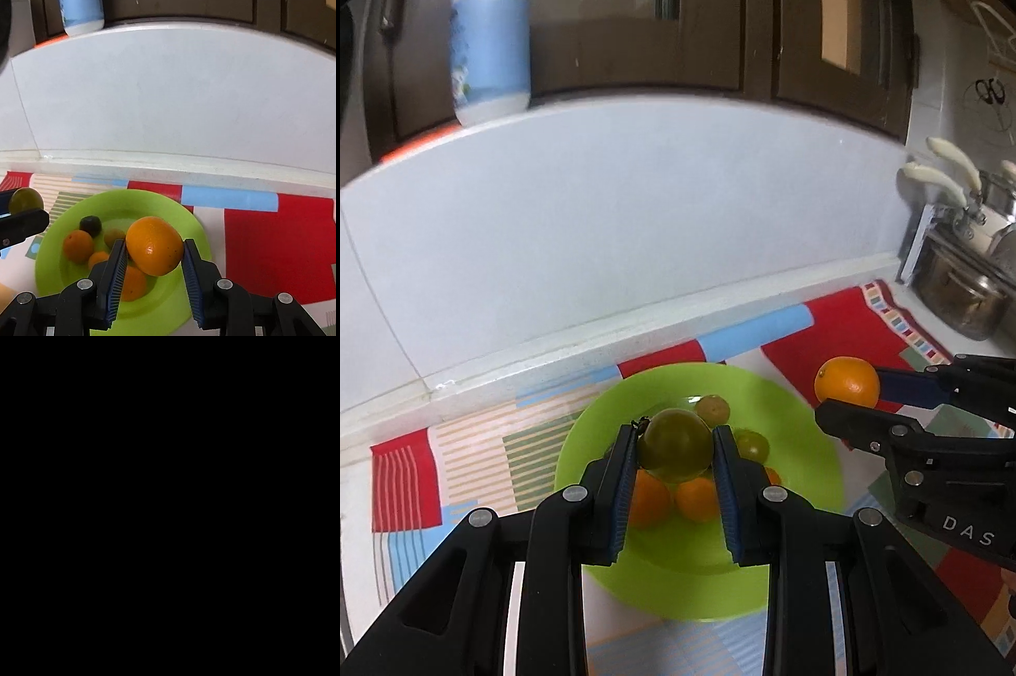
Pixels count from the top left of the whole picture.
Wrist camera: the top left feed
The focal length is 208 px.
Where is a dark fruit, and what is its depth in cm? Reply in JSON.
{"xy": [91, 223], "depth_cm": 25.9}
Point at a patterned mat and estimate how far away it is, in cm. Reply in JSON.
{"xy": [286, 244], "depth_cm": 24.2}
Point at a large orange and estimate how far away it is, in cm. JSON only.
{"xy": [154, 250], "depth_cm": 9.7}
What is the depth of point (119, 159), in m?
0.329
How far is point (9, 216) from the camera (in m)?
0.108
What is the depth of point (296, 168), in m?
0.277
